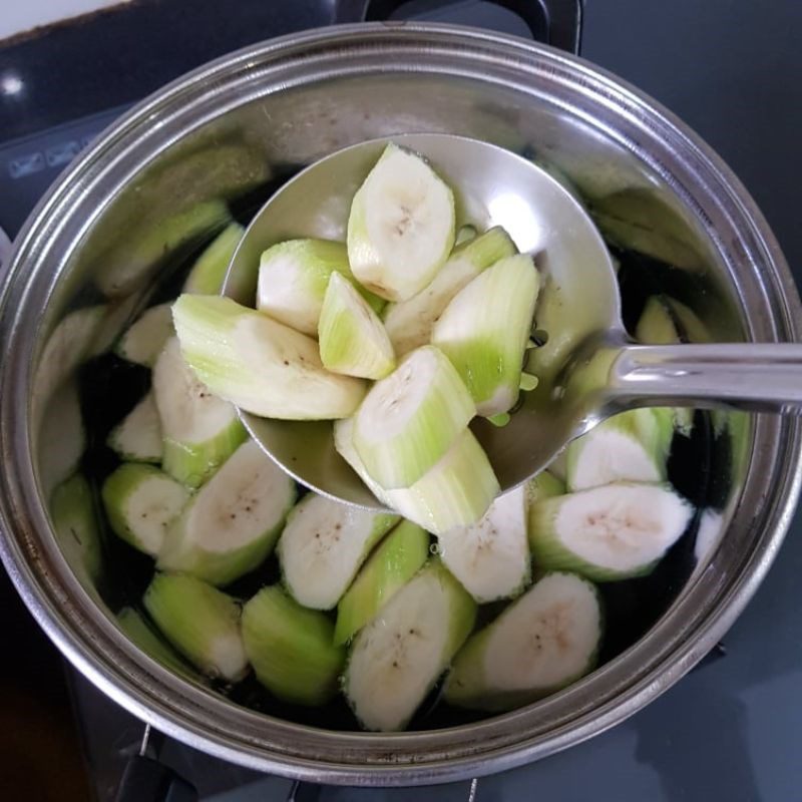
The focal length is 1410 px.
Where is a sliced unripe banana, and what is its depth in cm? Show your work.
Position in the image: (260, 363)
Edge pixels: (173, 315), (354, 411)
Size in the image = sqrt((354 - 173)^2 + (411 - 315)^2) = 205 px
Real size ≈ 5.4 cm
Depth = focal length * real size / size in the image = 1410 * 5.4 / 205 = 37.1 cm
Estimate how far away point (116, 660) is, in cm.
35.7
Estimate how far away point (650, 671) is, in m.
0.35
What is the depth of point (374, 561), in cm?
41.3
